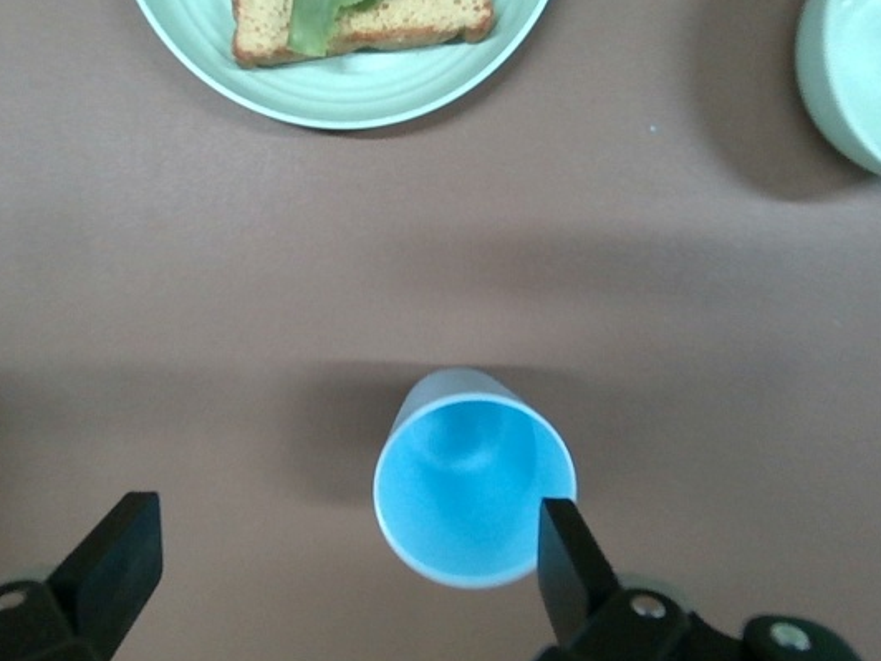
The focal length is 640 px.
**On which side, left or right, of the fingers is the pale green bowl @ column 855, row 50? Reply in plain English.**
In this image, the pale green bowl @ column 855, row 50 sits on the gripper's right.

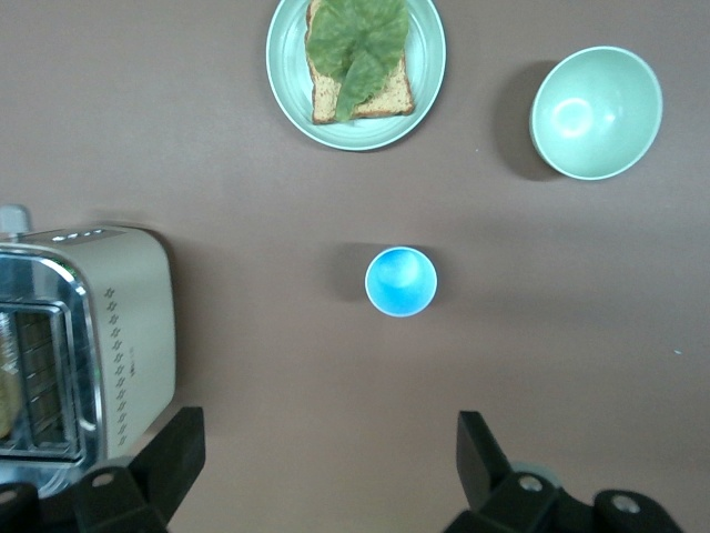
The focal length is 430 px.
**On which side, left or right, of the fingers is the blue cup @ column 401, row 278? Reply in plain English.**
In this image, the blue cup @ column 401, row 278 sits on the gripper's right.

